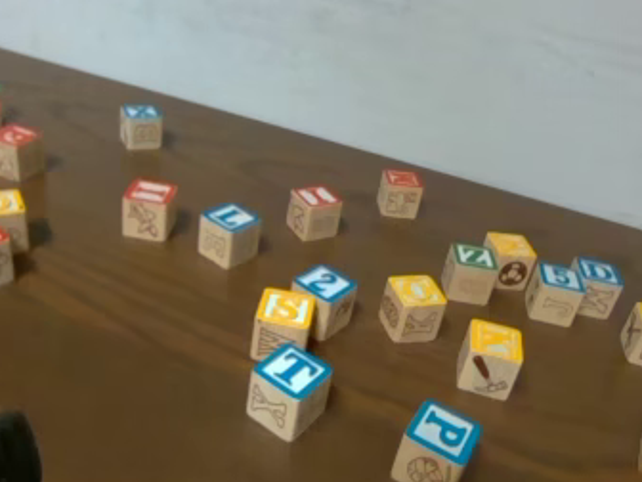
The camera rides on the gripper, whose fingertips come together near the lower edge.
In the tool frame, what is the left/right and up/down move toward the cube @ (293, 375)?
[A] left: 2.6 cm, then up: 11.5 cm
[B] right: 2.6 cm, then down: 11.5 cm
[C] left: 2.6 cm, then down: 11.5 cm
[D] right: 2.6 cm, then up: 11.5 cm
C
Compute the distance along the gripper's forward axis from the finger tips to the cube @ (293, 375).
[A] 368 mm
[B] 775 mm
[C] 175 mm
C
